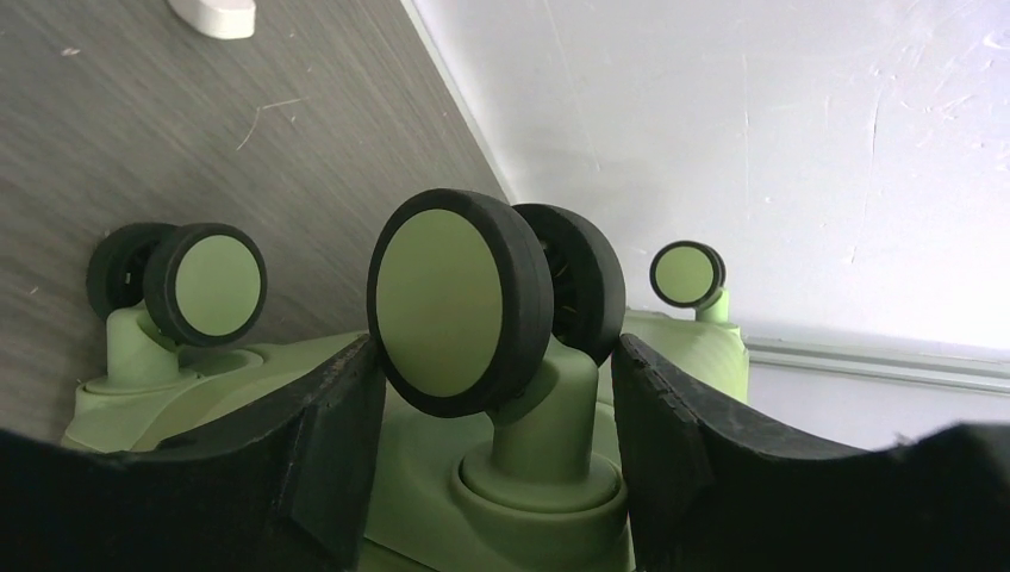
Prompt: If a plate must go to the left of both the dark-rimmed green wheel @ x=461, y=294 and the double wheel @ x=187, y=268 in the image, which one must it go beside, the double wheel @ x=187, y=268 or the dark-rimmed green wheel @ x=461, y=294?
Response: the double wheel

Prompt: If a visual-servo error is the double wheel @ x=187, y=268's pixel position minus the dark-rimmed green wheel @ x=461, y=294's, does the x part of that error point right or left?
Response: left

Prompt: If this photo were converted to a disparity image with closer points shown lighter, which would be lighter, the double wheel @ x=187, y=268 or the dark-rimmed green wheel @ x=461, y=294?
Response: the dark-rimmed green wheel

